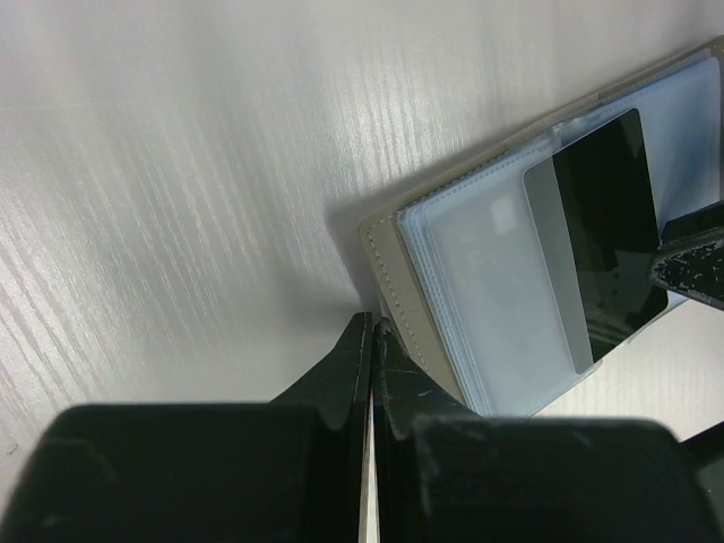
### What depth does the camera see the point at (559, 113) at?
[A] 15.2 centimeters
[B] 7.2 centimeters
A

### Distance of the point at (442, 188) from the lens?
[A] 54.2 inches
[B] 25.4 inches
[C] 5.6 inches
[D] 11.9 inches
C

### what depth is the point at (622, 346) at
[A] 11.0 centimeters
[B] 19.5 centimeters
B

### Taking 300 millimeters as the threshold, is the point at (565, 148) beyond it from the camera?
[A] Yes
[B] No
B

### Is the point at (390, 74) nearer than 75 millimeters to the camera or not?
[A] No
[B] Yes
A

